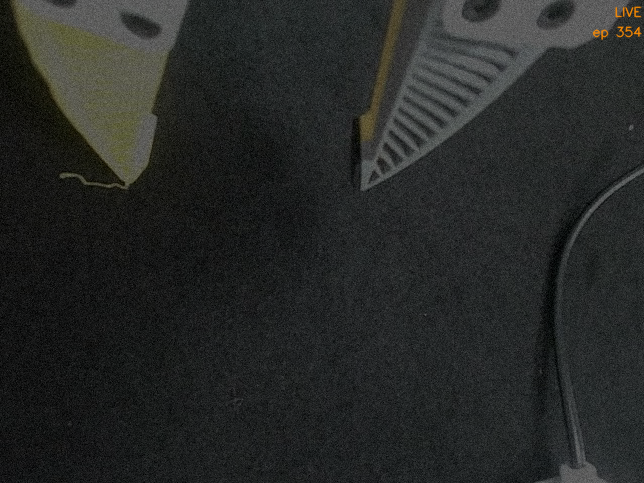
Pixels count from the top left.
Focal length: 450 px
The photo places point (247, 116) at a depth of 15.2cm.
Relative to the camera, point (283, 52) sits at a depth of 15.5cm.
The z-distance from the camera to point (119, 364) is 13.7cm.
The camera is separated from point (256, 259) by 15.1cm.
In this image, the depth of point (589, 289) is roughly 21.8cm.
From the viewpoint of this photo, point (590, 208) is 21.3cm away.
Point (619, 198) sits 22.7cm from the camera.
